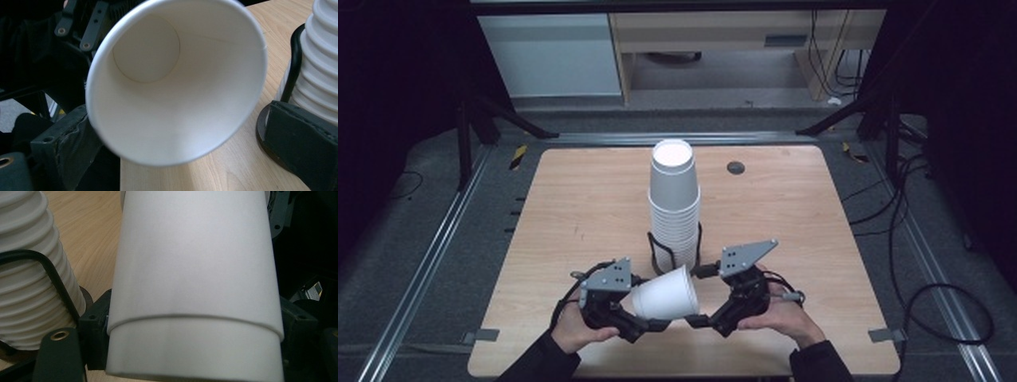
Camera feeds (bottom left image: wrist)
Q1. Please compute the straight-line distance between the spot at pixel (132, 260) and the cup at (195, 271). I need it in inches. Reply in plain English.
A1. Approximately 1.0 inches.

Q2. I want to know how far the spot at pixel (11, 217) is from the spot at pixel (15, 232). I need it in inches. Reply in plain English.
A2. About 0.3 inches, straight-line.

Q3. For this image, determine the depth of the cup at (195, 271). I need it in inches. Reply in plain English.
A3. Close to 2.1 inches.

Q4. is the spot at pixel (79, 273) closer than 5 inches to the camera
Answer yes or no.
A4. no

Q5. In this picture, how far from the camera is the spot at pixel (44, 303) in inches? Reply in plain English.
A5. Somewhere near 5.7 inches.

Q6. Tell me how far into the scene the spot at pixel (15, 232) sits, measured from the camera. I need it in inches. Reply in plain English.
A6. Looks like 4.1 inches.

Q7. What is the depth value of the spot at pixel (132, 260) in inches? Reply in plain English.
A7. It's roughly 2.5 inches from the lens.

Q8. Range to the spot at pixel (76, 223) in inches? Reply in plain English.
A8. About 14.1 inches.

